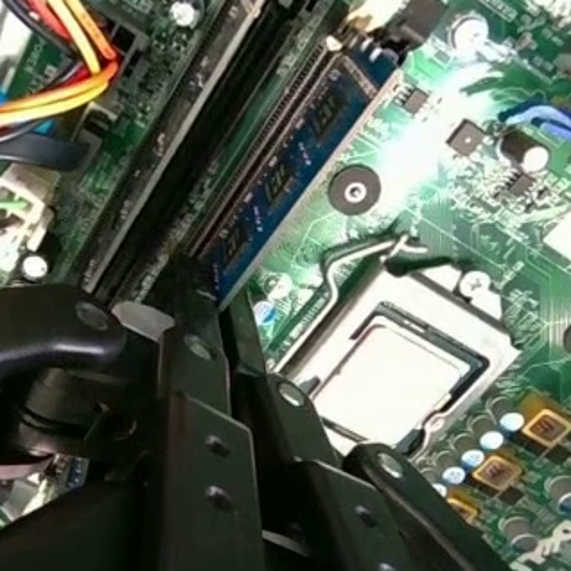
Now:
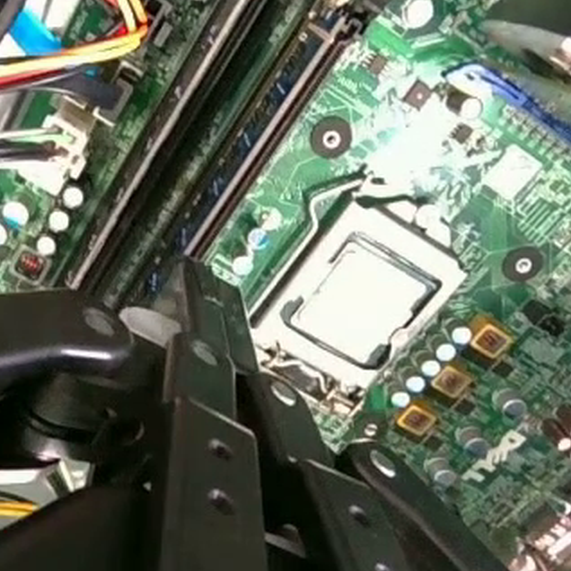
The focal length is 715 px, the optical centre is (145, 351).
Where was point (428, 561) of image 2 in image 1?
on the gripper
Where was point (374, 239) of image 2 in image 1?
[406, 311]
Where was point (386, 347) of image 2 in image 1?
[420, 433]
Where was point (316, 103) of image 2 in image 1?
[337, 148]
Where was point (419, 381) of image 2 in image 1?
[458, 472]
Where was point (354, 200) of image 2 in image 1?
[383, 265]
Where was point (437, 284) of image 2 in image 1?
[483, 362]
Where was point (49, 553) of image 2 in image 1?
on the gripper
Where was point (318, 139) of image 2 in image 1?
[339, 191]
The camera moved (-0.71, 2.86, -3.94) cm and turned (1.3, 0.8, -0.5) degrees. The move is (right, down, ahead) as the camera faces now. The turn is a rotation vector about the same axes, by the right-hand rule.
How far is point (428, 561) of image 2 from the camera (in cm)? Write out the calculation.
Match in image 1: it moves with the camera, so can't triangulate
Depth by eye ≈ 10.7 cm
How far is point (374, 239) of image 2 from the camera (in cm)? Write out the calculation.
Match in image 1: (406, 311)
Lens distortion: small
Corrected for the turn = (406, 311) rotated by (-1.3, -0.8, 0.5) degrees = (395, 330)
Shift in y = 330 - 239 = 91 px
Pixels from centre = 330 - 351 = -21 px
Depth = (focal length × move down - pixels from centre × move ahead) / shift = (715 × 2.86 - (-21) × (-3.94)) / 91 = (2044.9 - 82.74) / 91 = 1962.16 / 91 = 21.6 cm
